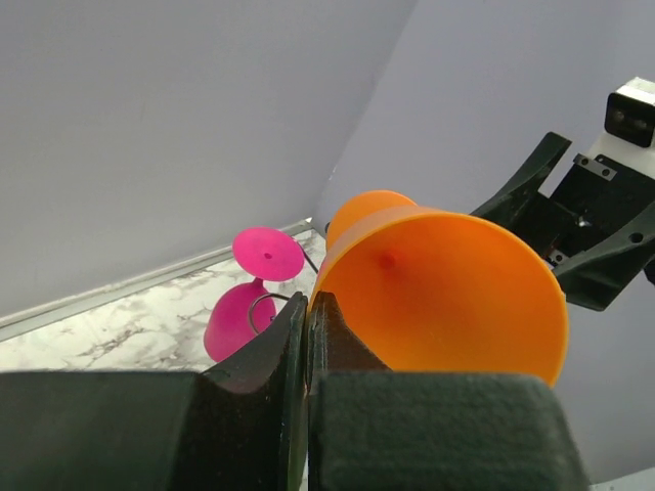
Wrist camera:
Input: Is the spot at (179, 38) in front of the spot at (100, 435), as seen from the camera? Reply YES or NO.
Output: NO
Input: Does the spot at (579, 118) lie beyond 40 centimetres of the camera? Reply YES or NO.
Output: YES
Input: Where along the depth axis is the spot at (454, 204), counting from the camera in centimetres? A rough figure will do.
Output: 88
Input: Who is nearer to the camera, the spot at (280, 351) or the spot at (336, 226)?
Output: spot at (280, 351)
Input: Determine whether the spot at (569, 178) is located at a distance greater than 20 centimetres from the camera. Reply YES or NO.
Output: YES
